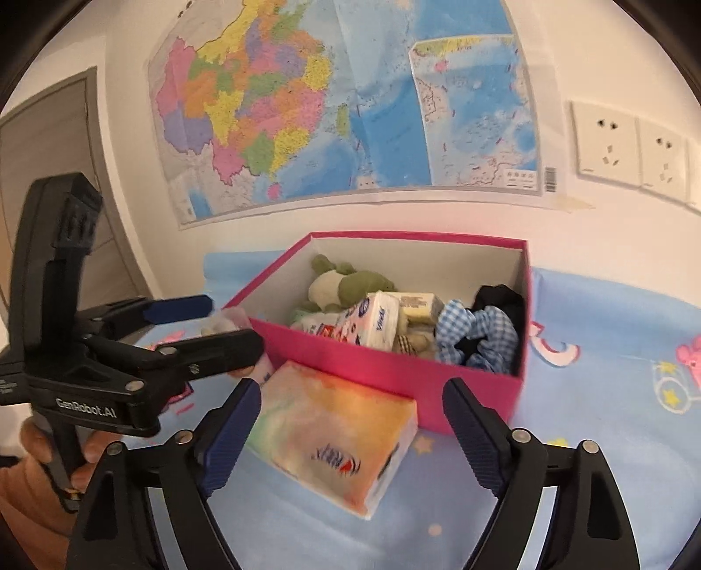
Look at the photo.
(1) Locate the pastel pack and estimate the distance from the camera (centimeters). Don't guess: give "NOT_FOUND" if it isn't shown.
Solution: x=337, y=434, 16.7 cm
